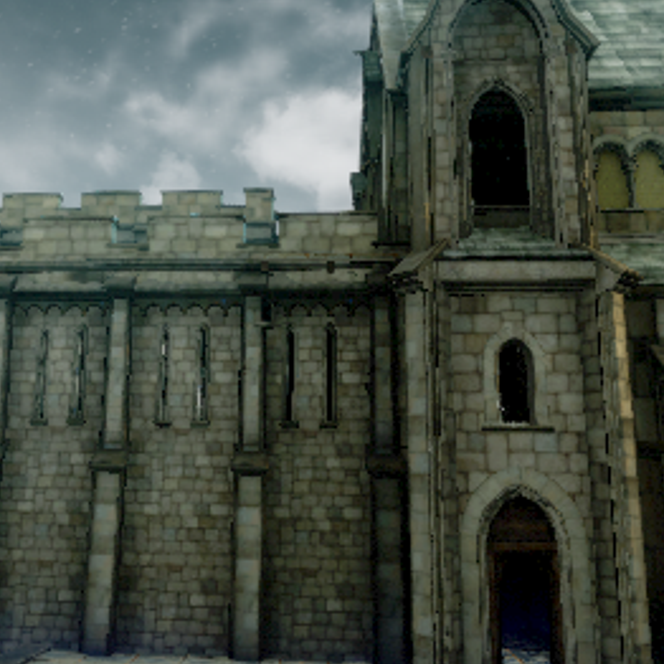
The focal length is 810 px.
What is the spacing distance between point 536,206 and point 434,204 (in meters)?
2.41

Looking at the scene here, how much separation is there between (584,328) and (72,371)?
40.4 ft

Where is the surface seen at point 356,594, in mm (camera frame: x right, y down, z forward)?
(440, 6070, 19149)

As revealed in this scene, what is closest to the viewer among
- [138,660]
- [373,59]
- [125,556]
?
[138,660]

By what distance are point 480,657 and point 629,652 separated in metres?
2.84

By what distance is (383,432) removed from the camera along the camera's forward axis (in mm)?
19871

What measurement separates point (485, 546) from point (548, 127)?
31.3 ft

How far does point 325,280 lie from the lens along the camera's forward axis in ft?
67.8

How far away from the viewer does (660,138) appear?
21871 mm

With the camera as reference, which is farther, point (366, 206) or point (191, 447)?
point (366, 206)

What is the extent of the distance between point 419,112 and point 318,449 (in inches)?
331

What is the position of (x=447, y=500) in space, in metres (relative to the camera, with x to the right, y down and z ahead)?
(2.29, 3.50, 17.46)

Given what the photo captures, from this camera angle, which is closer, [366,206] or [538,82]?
[538,82]

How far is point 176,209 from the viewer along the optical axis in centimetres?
3380

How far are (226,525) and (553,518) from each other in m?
7.38

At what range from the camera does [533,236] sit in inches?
759

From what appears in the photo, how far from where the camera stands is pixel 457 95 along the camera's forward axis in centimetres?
1997

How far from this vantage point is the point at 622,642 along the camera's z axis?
17.5 m

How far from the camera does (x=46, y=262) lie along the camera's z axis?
20479mm

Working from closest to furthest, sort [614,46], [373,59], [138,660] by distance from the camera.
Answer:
1. [138,660]
2. [614,46]
3. [373,59]

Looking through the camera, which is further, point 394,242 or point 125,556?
point 394,242

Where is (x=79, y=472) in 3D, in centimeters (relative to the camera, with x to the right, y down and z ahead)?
(-639, 351, 1974)

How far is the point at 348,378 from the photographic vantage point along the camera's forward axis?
66.9 feet
